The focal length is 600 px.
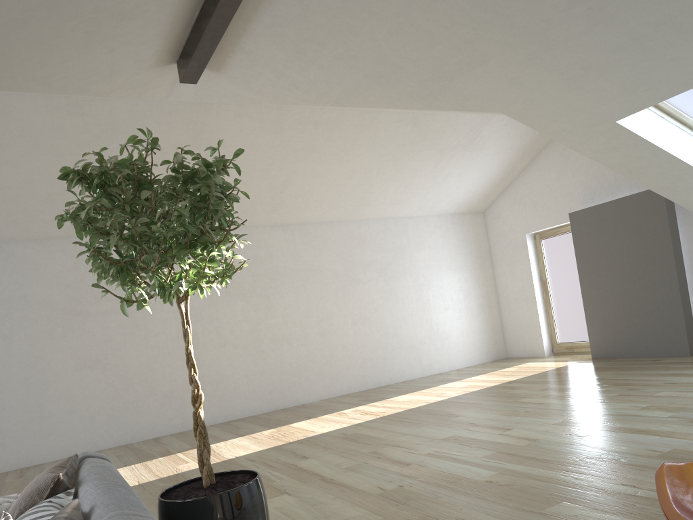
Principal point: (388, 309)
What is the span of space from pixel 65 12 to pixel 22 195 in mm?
3794

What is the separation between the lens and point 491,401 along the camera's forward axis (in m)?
6.71

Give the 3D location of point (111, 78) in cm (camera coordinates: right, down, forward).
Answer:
(-229, -192, 497)

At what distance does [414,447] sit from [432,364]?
17.6 feet

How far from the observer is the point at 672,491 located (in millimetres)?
1976

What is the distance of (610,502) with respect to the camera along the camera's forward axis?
3100mm

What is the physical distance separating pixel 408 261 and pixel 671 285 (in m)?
4.20

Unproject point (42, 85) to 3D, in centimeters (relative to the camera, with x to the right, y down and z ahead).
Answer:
(-257, -167, 447)

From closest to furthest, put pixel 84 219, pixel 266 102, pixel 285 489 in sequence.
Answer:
1. pixel 84 219
2. pixel 285 489
3. pixel 266 102

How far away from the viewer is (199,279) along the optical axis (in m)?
2.38

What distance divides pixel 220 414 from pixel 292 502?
483cm

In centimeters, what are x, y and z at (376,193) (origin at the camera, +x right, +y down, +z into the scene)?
(-18, -180, 936)

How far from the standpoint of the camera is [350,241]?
9800 millimetres

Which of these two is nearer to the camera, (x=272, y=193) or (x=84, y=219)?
(x=84, y=219)

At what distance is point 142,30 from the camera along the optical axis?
14.5ft

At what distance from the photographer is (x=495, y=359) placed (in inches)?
438

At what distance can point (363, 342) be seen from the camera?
9.76 meters

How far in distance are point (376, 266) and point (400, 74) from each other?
16.8 ft

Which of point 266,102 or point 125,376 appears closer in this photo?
point 266,102

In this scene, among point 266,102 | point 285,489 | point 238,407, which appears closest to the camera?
point 285,489

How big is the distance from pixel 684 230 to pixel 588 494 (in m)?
5.83

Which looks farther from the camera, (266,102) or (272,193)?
(272,193)

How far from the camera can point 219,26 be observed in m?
4.51
